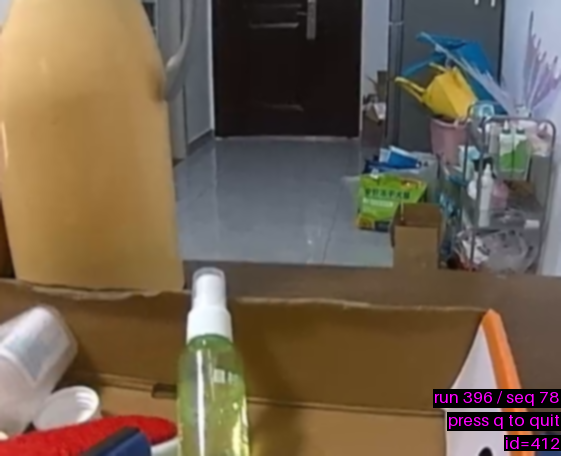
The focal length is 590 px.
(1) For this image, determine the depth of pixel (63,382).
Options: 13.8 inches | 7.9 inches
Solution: 13.8 inches
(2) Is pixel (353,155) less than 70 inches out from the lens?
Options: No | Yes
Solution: No
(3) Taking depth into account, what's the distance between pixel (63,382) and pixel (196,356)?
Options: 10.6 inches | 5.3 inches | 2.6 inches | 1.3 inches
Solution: 5.3 inches
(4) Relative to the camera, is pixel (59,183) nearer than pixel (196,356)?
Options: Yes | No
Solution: No
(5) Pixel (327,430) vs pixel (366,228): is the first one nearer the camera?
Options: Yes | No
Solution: Yes
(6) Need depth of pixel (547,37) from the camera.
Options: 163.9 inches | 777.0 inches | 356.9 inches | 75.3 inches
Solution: 75.3 inches
